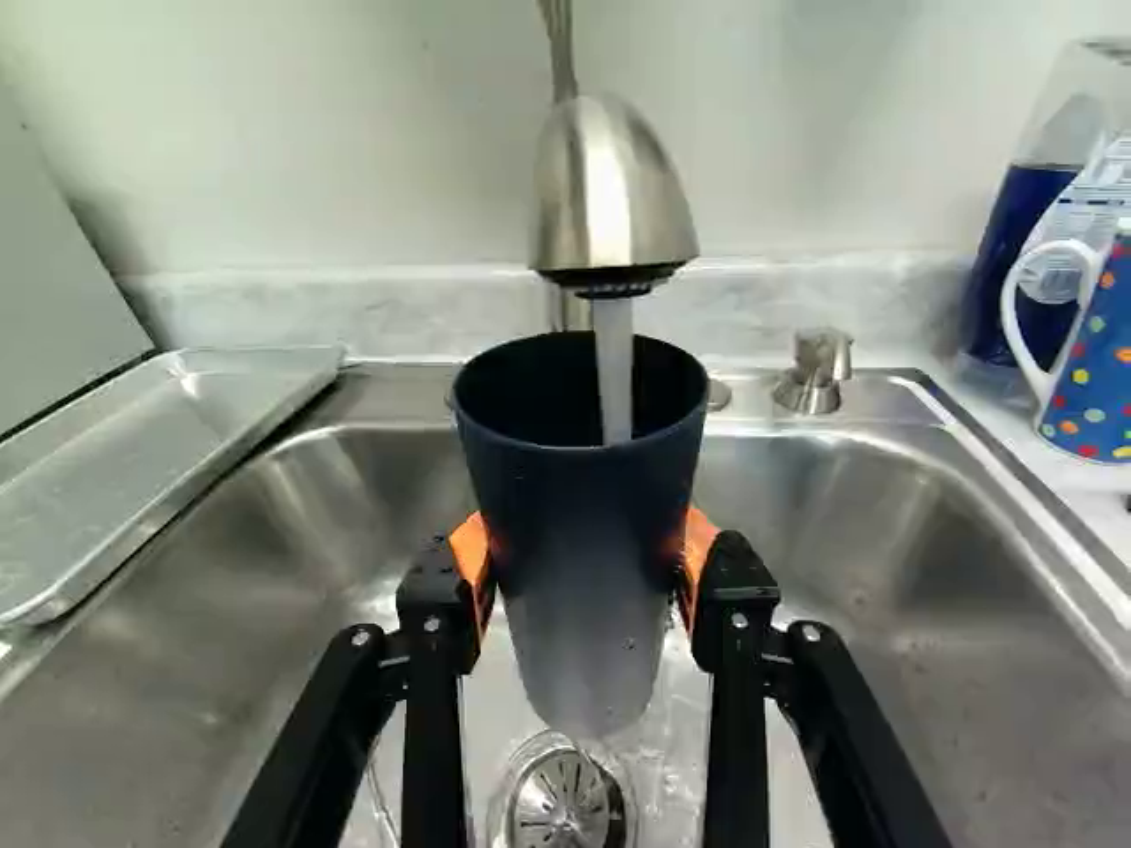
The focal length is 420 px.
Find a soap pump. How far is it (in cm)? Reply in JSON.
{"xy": [813, 371], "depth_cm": 33.7}
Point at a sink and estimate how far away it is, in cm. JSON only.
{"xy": [937, 617], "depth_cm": 29.4}
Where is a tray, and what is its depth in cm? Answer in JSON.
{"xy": [161, 458], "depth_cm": 35.8}
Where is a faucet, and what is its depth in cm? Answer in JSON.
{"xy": [610, 193], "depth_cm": 11.7}
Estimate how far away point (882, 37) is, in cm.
30.4
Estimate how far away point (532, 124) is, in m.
0.36
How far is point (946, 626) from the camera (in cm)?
28.7
